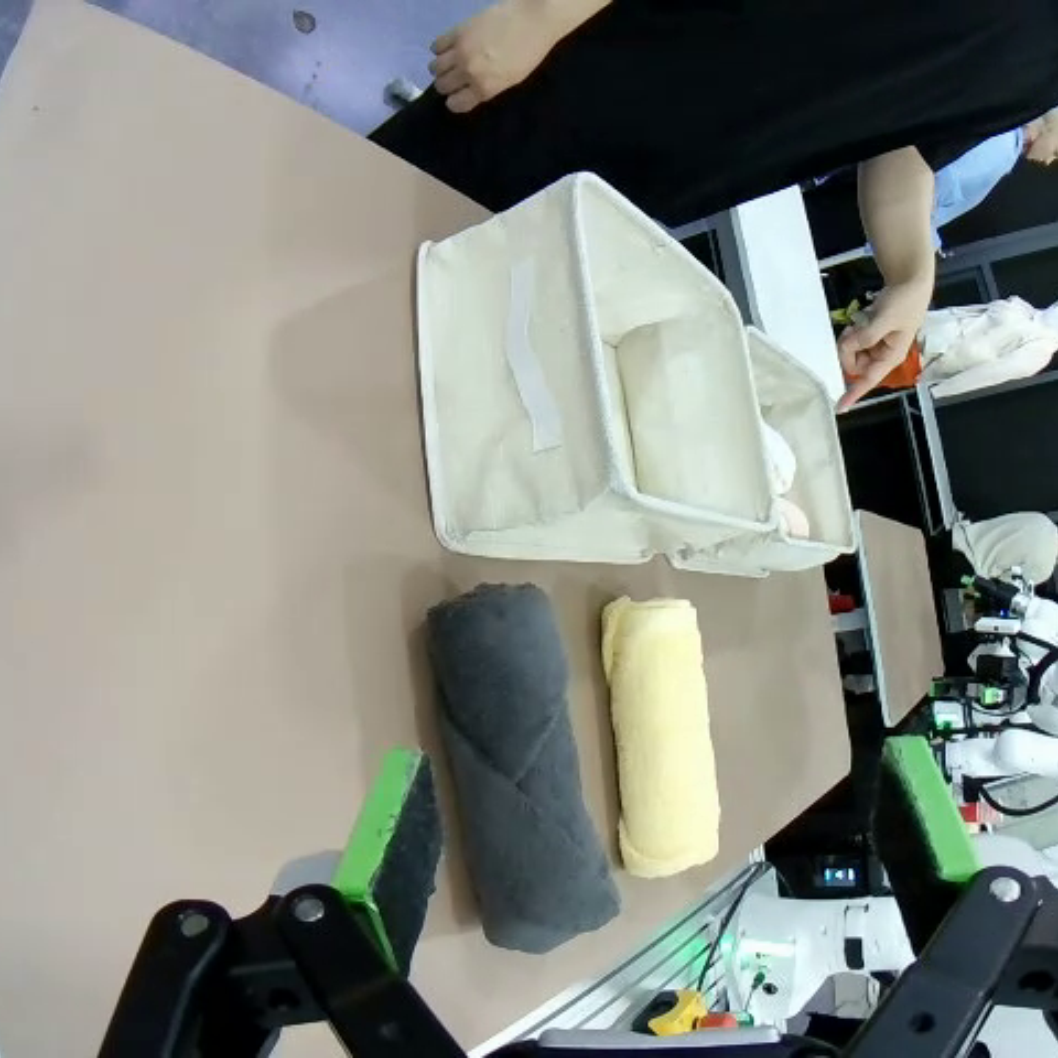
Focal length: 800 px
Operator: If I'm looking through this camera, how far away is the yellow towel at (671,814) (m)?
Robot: 0.570 meters
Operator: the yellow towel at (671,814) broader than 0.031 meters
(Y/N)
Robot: Y
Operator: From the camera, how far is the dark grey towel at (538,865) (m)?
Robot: 0.409 meters
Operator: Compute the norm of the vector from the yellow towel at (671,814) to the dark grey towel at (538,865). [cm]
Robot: 18.0 centimeters
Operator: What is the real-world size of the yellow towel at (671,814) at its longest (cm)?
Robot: 20.8 centimeters
